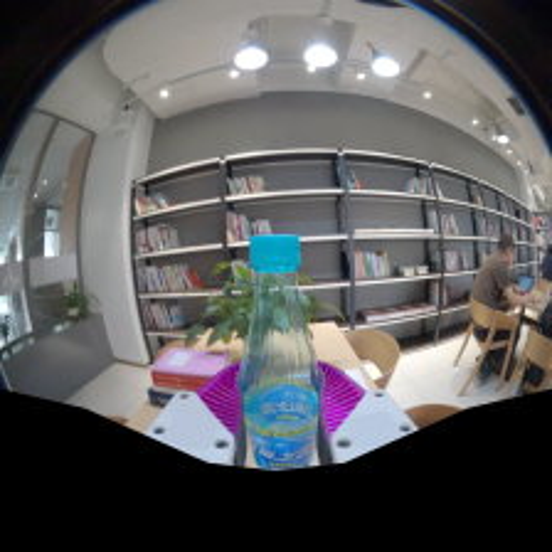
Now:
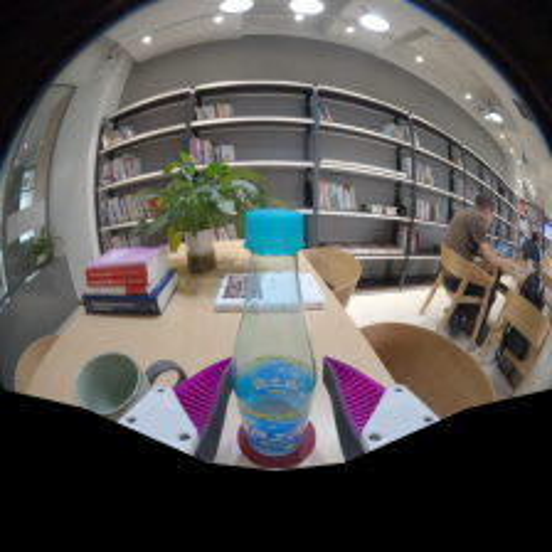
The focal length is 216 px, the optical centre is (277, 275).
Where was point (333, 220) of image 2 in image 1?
[370, 289]
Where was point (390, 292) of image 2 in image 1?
[426, 348]
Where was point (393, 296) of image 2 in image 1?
[428, 353]
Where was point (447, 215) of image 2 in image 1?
[473, 259]
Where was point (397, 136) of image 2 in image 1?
[422, 192]
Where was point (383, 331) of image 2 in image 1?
[418, 411]
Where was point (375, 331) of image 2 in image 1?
[412, 412]
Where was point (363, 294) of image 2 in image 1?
[400, 355]
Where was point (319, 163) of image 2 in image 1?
[352, 235]
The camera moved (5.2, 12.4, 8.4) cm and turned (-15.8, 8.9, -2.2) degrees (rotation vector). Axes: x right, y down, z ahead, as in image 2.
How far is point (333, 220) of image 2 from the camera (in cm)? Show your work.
Match in image 1: (370, 289)
Lens distortion: too large to triangulate
Depth ~ 212.8 cm
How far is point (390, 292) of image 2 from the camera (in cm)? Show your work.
Match in image 1: (426, 348)
Lens distortion: too large to triangulate
Depth ~ 220.4 cm
